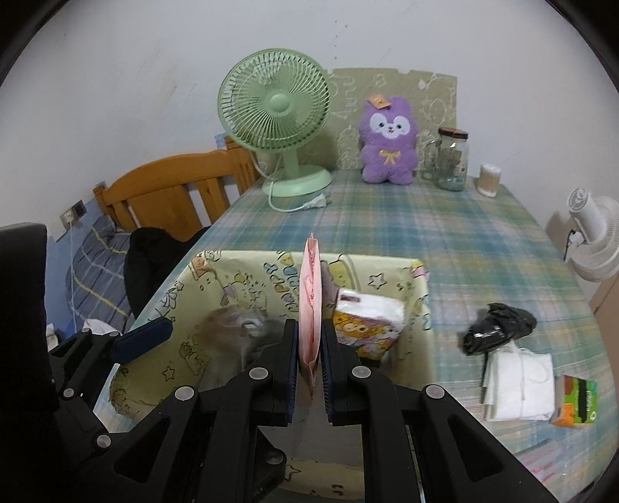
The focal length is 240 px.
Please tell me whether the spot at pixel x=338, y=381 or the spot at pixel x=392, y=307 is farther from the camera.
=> the spot at pixel x=392, y=307
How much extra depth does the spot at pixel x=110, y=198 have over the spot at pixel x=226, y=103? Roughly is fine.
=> 50cm
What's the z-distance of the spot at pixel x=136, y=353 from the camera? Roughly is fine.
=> 12cm
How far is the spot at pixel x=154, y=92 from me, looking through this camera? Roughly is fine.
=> 51cm
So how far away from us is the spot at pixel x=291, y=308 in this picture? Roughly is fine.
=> 22cm
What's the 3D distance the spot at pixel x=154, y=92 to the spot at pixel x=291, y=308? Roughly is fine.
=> 86cm
